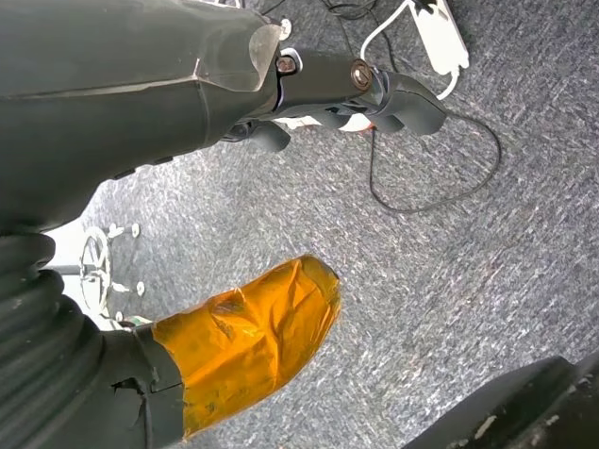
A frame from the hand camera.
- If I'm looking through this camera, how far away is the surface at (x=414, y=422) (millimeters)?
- Approximately 615 mm
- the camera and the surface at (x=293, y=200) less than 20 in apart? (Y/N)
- N
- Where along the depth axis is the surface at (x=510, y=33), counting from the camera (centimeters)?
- Approximately 56.8 cm
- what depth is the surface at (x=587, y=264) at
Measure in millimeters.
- Approximately 473 mm
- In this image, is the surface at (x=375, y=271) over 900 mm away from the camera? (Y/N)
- N
